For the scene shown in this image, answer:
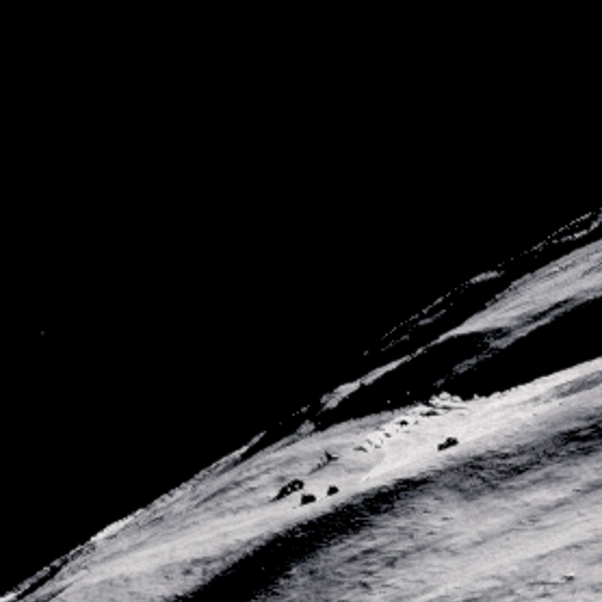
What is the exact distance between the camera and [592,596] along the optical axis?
30.6m

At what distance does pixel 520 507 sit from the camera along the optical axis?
56375 mm

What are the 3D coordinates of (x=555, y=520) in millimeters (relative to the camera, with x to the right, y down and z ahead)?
(18843, 16469, 48632)

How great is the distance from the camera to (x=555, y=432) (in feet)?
238

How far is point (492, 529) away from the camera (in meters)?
53.7

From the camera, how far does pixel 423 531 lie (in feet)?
203

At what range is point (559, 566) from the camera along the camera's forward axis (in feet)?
121

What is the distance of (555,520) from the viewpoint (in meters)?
48.6

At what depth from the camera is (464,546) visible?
52193mm

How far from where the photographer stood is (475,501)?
64.5 m

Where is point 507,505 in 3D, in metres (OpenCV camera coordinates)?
(18.41, 18.47, 58.76)

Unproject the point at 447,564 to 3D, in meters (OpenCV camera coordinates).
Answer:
(11.21, 20.30, 49.76)
